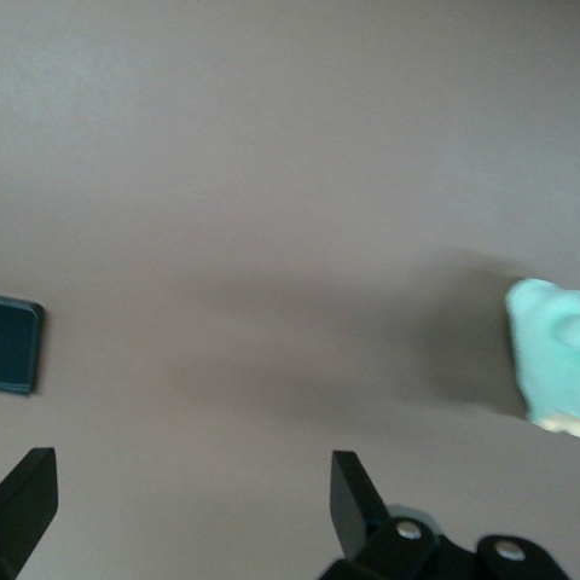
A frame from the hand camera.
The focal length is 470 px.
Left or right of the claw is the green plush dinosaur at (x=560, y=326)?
Right!
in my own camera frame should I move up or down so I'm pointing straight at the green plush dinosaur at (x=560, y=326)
It's up.
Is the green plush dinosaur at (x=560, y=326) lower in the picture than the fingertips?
No.
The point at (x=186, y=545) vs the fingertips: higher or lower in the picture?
The point at (x=186, y=545) is lower in the picture.
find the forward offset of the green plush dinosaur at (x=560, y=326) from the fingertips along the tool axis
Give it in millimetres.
Roughly 182 millimeters ahead of the tips.
